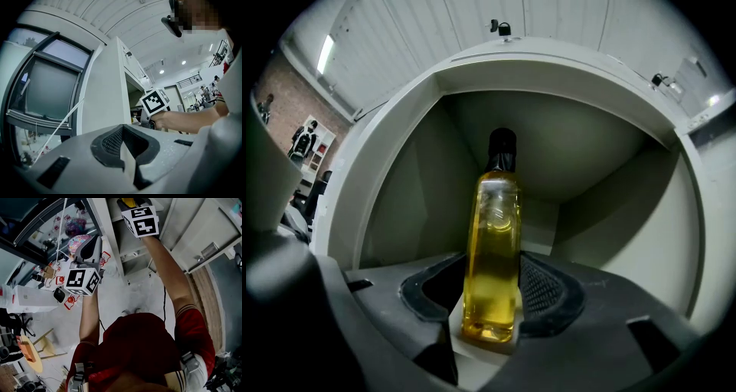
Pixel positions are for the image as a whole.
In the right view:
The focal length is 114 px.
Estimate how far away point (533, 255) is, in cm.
8.1
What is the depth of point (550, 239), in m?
0.371
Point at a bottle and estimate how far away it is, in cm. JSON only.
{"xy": [492, 245], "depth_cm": 8.4}
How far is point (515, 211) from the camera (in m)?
0.094
